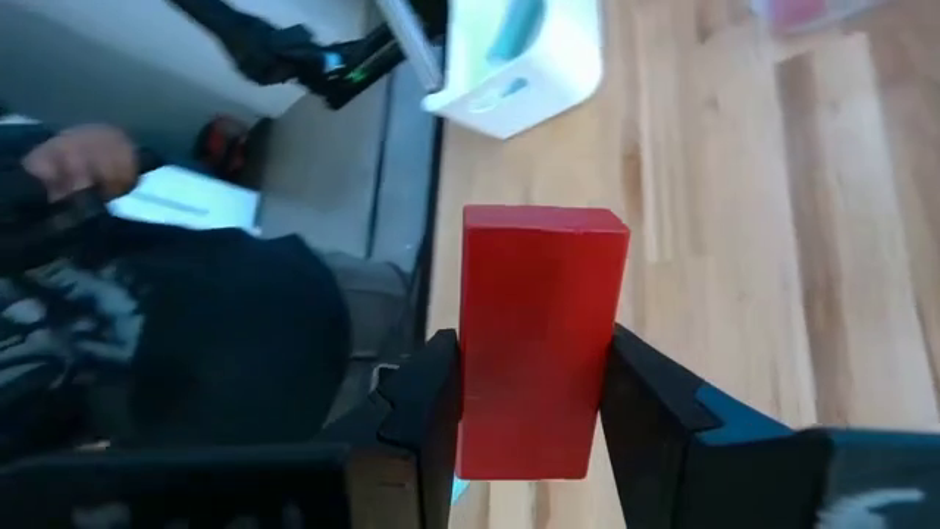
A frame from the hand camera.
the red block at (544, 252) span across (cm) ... 3
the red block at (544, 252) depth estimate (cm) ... 8
